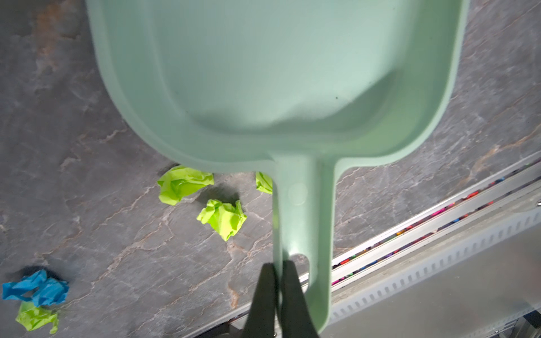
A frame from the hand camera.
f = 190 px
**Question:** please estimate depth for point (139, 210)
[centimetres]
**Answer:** Roughly 13.6 centimetres.

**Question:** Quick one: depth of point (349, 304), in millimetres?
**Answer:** Roughly 259 millimetres.

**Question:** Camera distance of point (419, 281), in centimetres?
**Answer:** Roughly 26.3 centimetres.

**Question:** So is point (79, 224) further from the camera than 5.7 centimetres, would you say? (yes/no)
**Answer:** Yes.

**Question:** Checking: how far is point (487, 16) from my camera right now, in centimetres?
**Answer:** Roughly 11.3 centimetres.

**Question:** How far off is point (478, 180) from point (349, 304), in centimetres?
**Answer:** Roughly 20.5 centimetres.

